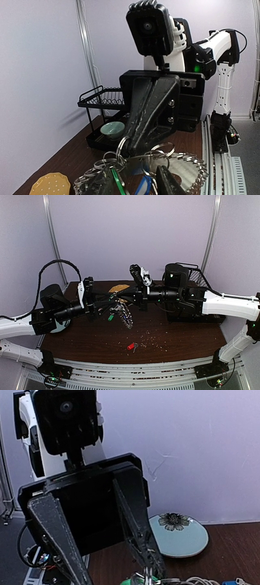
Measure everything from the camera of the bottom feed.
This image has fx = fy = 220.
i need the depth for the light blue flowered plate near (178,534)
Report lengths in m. 0.642 metres.
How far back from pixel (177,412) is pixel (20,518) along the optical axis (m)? 0.093 metres.
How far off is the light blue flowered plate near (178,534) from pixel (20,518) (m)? 0.529 metres.
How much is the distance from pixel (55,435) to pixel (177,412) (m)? 0.535 metres.
